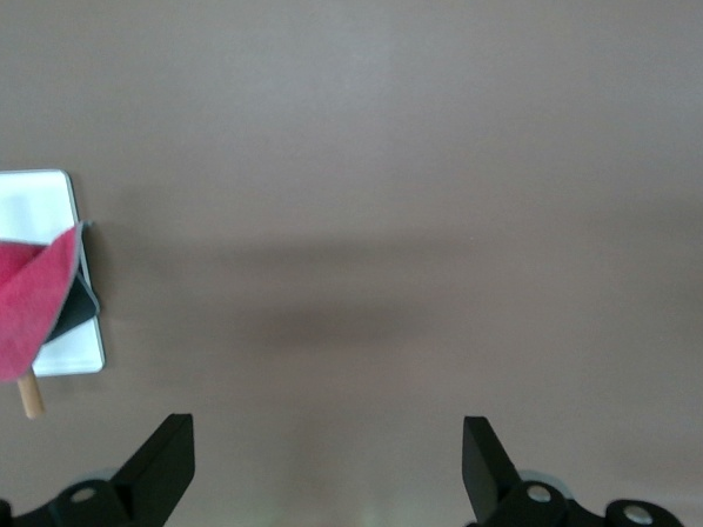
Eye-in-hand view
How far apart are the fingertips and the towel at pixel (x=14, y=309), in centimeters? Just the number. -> 41.3
